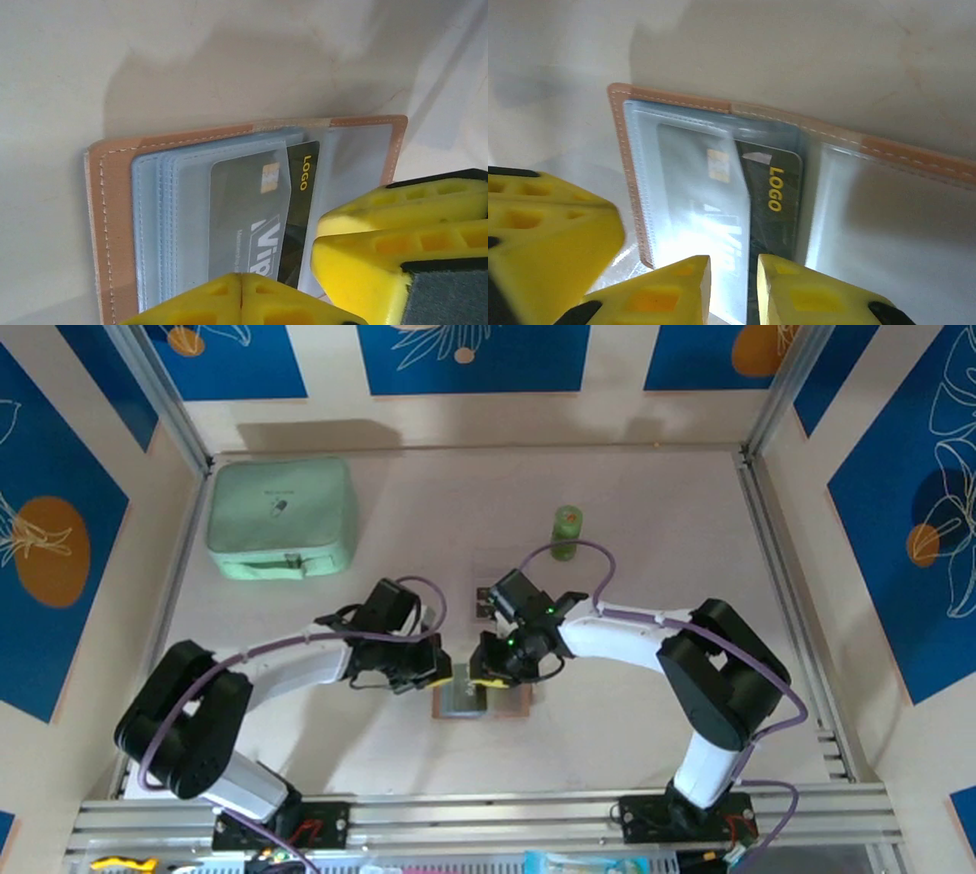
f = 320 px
### find the forward offset of the dark credit card located at [303, 195] from the fingertips along the gripper's axis
In inches, please.
2.1

### Which way is the dark credit card located at [303, 195] from the fingertips, left or right, and how far? In inches, please. Positive means right.
1.1

